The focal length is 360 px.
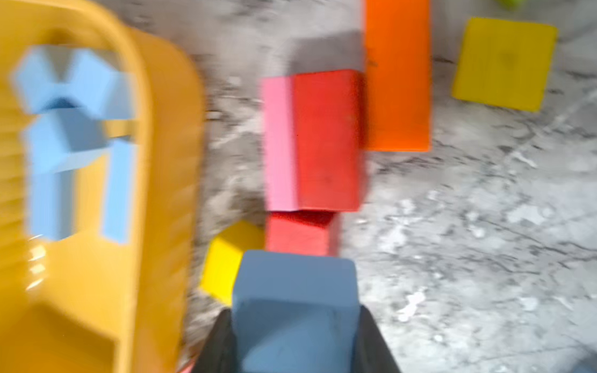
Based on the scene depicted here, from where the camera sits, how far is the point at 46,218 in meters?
0.25

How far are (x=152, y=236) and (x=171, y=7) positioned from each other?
13.2 centimetres

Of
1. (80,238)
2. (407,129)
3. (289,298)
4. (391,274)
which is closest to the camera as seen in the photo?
(289,298)

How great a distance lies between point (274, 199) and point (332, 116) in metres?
0.05

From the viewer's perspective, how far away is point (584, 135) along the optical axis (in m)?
0.15

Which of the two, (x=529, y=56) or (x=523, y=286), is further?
(x=523, y=286)

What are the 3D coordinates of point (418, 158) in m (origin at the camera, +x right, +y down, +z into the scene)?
(0.059, -0.014, 0.179)

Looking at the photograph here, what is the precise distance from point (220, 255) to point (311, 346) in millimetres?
113

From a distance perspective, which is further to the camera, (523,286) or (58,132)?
(58,132)

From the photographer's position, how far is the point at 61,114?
0.22 m

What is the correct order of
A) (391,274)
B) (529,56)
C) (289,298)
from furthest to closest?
(391,274) > (529,56) > (289,298)

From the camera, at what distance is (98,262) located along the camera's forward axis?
26.6 centimetres

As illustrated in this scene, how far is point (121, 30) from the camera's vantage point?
0.485ft

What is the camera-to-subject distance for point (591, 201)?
159mm

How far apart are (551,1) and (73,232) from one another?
31.6 cm

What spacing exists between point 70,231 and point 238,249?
152 mm

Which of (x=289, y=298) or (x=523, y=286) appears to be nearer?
(x=289, y=298)

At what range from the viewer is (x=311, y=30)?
7.33 inches

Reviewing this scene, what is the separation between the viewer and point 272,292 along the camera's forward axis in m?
0.09

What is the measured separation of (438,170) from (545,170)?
4.4cm

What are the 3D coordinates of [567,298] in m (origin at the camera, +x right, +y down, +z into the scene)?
(0.119, 0.045, 0.171)

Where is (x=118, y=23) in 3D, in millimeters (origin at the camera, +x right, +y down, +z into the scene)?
(-79, -66, 148)

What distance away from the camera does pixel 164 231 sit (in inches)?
7.46
